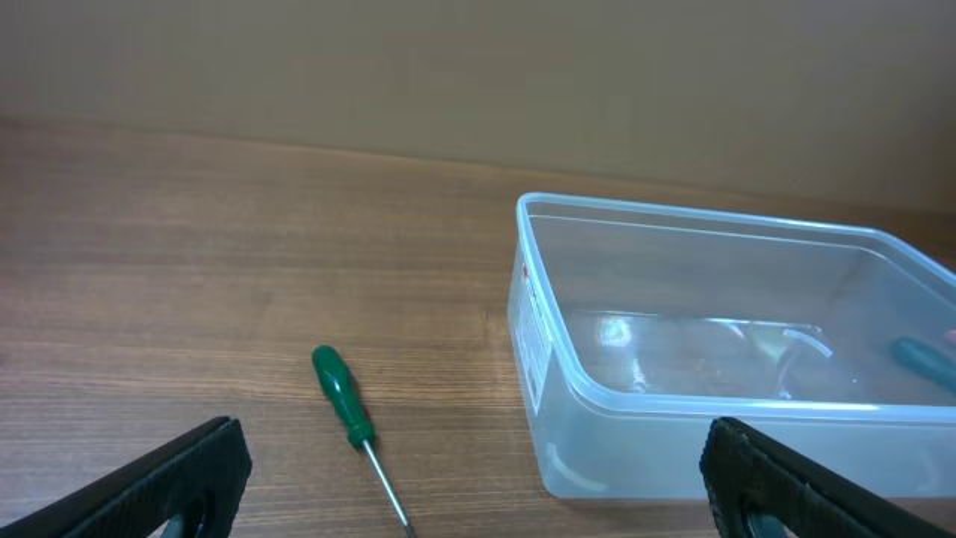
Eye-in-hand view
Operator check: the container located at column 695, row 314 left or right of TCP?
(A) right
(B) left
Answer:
A
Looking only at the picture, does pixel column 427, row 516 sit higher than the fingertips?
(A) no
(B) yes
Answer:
A
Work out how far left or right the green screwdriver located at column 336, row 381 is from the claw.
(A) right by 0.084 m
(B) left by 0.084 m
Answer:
B
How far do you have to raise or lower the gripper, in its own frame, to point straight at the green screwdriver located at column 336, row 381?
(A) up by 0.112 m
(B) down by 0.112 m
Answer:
B
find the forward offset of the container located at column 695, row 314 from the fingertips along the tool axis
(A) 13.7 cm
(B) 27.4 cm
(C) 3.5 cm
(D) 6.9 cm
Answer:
B
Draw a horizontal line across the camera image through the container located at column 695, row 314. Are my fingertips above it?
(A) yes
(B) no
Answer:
B
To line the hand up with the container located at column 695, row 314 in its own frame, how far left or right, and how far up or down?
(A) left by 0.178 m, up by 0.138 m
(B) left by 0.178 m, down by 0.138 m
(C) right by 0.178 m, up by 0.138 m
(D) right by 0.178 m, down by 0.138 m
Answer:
D
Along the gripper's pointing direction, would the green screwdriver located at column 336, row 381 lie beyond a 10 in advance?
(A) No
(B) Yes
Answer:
A
